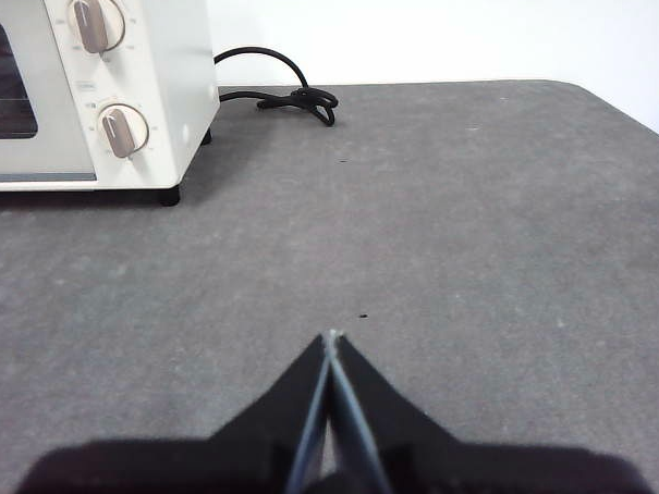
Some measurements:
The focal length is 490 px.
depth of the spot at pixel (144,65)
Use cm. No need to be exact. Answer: Around 35 cm.
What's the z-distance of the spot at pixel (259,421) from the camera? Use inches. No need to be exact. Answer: Around 3 in.
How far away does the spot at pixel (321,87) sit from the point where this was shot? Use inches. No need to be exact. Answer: Around 29 in.
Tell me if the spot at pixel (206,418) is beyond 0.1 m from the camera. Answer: Yes.
